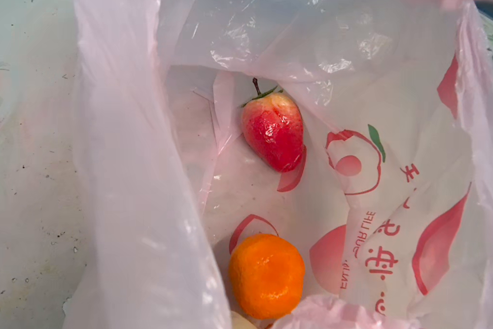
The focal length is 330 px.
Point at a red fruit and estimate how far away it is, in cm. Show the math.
Position in the image: (272, 122)
Endpoints: (242, 113), (303, 142)
Apparent size = √((303 - 242)² + (142 - 113)²) = 68 px
Real size ≈ 6.4 cm
Distance from the camera = focal length · real size / apparent size = 330 · 6.4 / 68 = 31.1 cm
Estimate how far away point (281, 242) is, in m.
0.251
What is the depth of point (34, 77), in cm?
37.4
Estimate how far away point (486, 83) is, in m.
0.144
